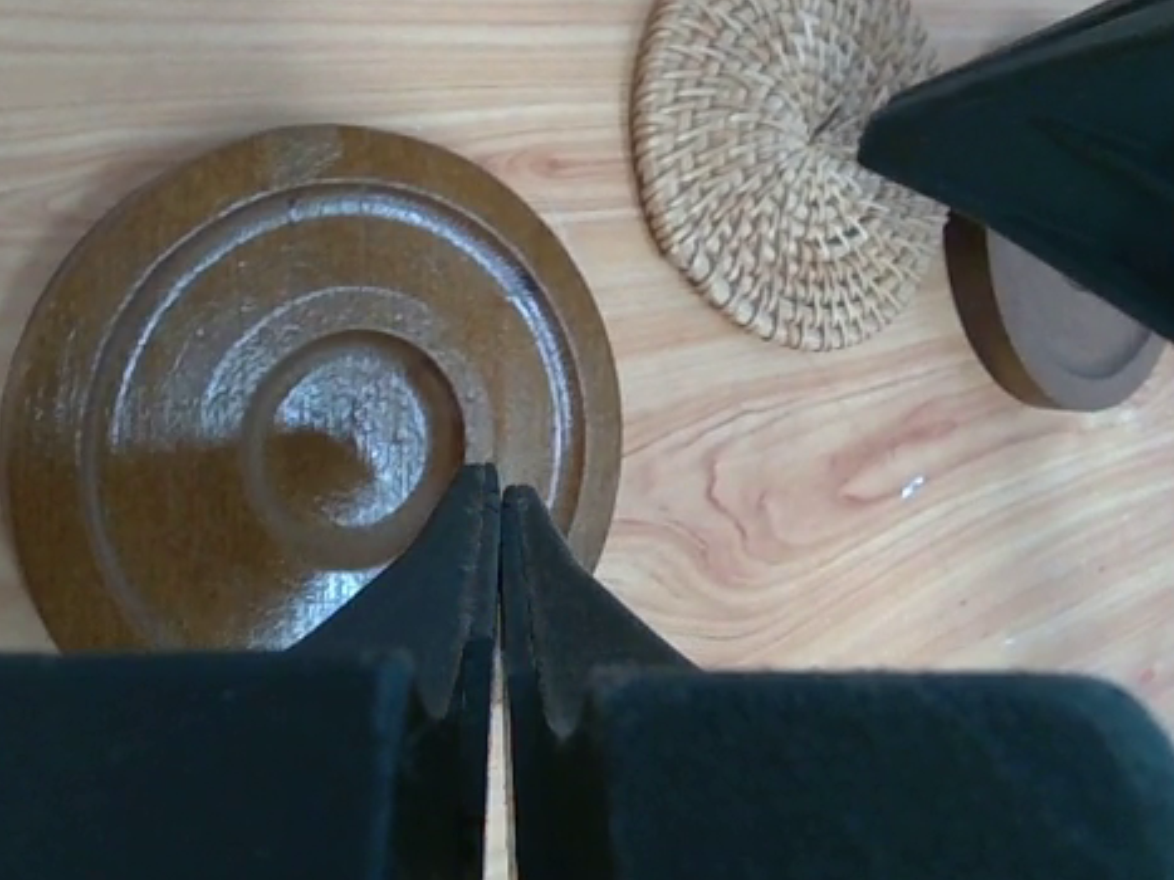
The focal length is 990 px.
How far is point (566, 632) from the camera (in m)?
0.086
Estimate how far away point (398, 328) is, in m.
0.171
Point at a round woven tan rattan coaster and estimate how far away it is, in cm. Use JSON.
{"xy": [780, 33], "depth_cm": 22.3}
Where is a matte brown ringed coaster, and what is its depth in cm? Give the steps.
Pixel: (323, 318)
Opposite edges: (0, 459), (597, 307)
Span in the image = sqrt((597 - 0)^2 + (459 - 307)^2) = 616 px
Real span ≈ 10.6 cm
Depth = focal length * real span / span in the image = 990 * 10.6 / 616 = 17.0 cm
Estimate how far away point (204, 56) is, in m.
0.160
